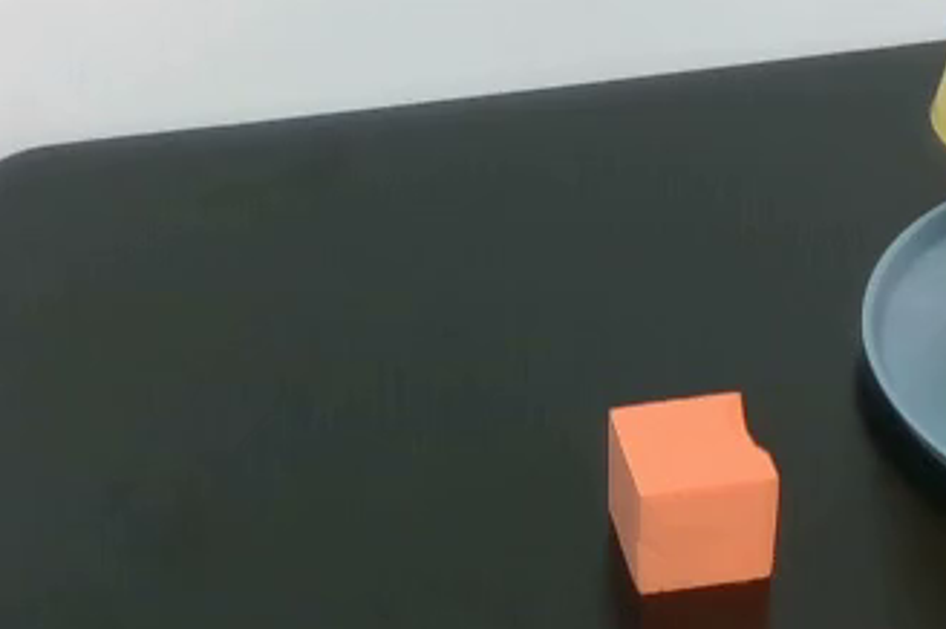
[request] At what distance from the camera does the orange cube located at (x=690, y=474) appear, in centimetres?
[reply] 50.5 centimetres
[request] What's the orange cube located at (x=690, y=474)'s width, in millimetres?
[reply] 52 millimetres
